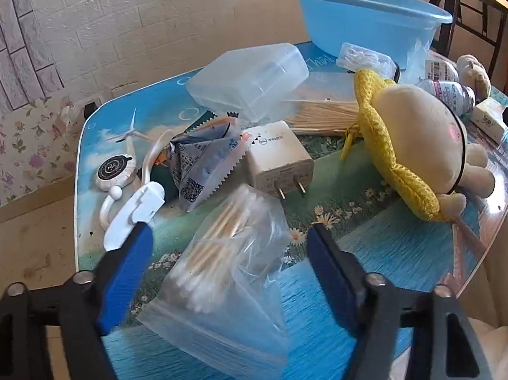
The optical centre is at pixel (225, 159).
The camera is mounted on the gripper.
Query: Estimate where the charger is relative to the camera in 3D, returning x, y, z in centimetres with axes x right, y up, z backward.
Result: [3.1, -0.5, -14.6]
Query: Estimate the offset from the camera to the yellow-bonnet plush in centimetres, expressed along x right, y up, z backward.
Result: [9.8, 0.6, -10.6]
